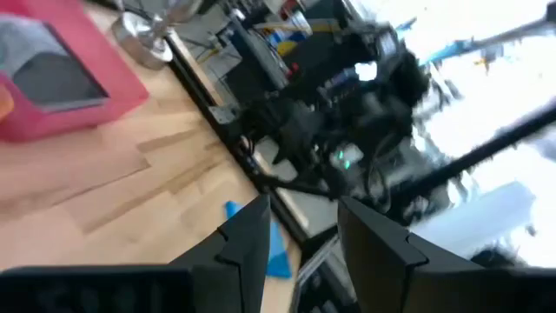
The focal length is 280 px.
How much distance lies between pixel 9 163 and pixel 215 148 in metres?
0.476

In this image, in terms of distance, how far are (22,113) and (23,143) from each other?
0.139 feet

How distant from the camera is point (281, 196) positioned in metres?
0.827

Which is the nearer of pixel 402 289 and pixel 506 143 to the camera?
pixel 402 289

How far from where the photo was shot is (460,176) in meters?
0.586

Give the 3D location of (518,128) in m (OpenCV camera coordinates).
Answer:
(0.453, -0.060, 0.530)

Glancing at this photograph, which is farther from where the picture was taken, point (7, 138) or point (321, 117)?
point (321, 117)

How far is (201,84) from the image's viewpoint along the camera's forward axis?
813 millimetres

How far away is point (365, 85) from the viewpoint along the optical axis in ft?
1.424

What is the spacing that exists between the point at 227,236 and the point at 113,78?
47.3 cm

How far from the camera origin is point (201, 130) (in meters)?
0.753

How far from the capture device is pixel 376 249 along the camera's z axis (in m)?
0.073

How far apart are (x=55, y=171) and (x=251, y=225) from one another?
0.380 m

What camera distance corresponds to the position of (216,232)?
74 mm

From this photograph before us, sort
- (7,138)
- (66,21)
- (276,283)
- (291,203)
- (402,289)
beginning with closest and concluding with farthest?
(402,289) < (7,138) < (66,21) < (276,283) < (291,203)

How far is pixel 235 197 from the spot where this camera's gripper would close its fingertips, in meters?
0.618

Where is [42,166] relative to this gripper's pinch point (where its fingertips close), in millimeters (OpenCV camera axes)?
(-296, -11, 224)

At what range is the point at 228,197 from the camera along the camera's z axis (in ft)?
2.254

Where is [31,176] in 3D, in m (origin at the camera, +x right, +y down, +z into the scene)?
(-0.283, 0.019, 0.317)

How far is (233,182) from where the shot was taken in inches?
29.36

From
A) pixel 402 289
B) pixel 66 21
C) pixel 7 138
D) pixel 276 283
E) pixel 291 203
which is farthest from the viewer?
pixel 291 203

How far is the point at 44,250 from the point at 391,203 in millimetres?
592

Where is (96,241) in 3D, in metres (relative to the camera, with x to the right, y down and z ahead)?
(-0.228, 0.101, 0.346)

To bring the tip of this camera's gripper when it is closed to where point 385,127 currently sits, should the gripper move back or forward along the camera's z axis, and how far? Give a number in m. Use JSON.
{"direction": "forward", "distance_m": 0.328}

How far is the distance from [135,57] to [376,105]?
541mm

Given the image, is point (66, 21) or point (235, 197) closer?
point (66, 21)

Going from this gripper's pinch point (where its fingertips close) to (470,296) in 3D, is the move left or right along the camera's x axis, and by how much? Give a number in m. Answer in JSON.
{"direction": "right", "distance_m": 0.019}
